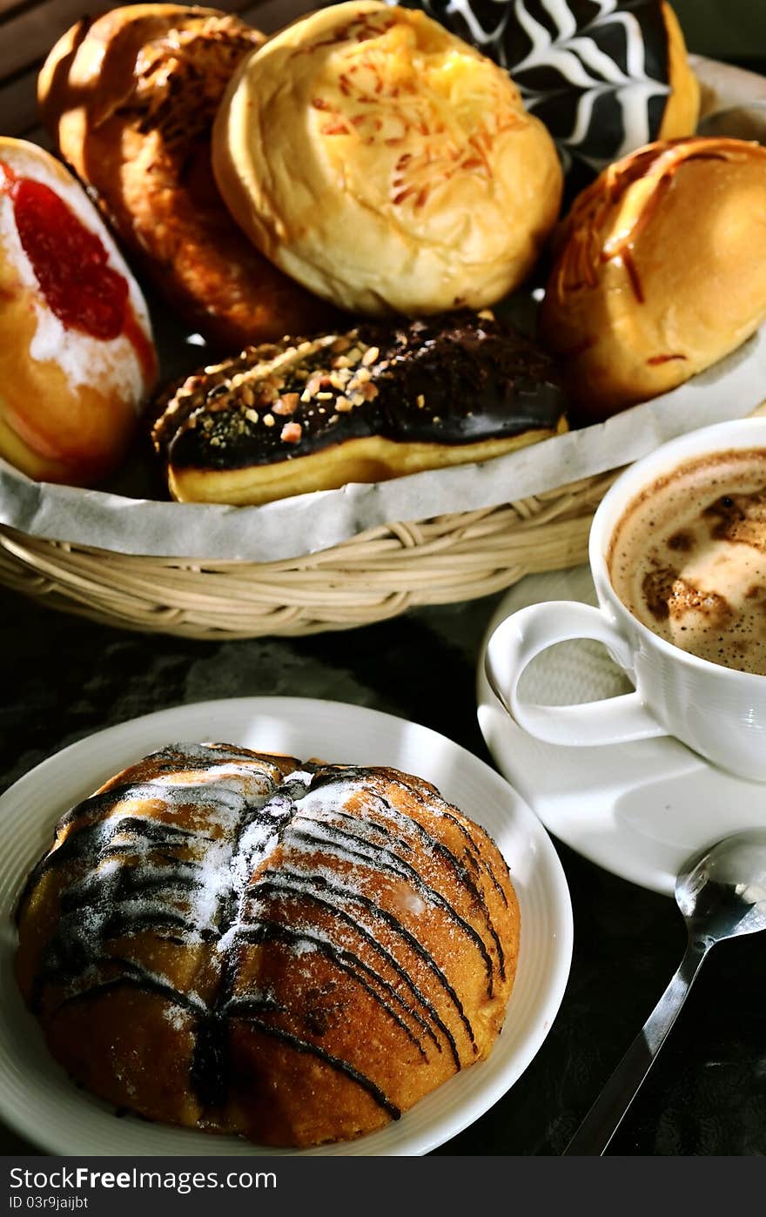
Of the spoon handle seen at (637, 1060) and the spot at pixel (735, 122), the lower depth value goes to the spoon handle seen at (637, 1060).
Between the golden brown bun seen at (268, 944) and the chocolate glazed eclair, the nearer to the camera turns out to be the golden brown bun.
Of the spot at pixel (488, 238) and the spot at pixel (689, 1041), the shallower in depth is the spot at pixel (689, 1041).
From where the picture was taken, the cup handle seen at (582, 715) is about 0.413 m away.
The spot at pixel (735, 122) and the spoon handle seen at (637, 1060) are 0.323 m apart.
